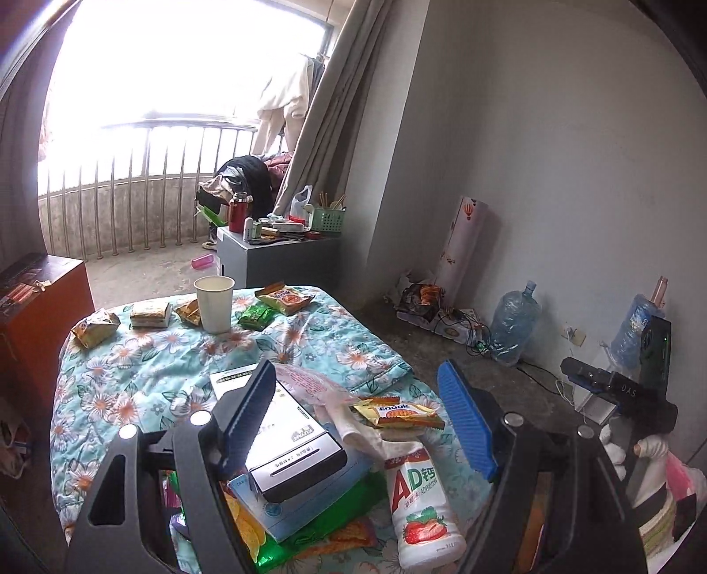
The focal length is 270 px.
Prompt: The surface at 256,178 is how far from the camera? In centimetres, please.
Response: 146.0 cm.

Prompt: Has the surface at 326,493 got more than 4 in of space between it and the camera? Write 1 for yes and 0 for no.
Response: 1

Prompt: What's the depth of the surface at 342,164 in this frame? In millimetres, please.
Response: 1475 mm.

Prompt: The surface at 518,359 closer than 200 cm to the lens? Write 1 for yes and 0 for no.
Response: 1

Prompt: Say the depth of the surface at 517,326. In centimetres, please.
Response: 133.9 cm.

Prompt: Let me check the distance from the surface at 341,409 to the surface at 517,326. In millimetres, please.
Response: 1412 mm.

